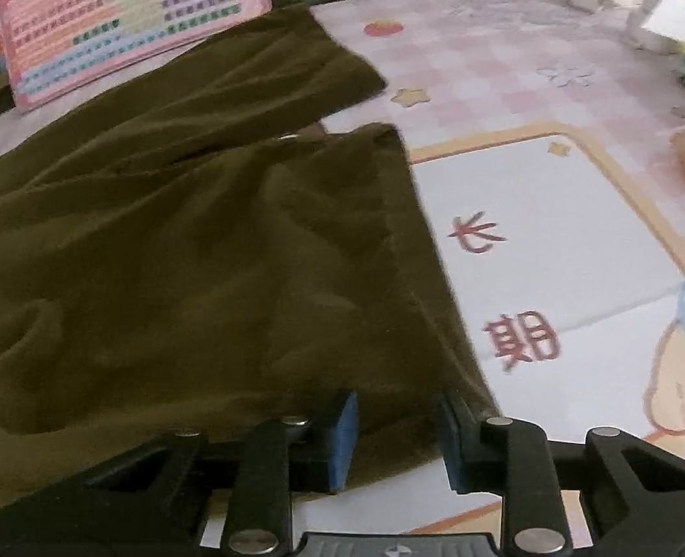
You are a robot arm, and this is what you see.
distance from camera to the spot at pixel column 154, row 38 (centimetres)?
45.1 cm
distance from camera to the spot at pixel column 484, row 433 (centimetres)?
9.2 cm
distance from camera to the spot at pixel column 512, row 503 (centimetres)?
6.3 cm
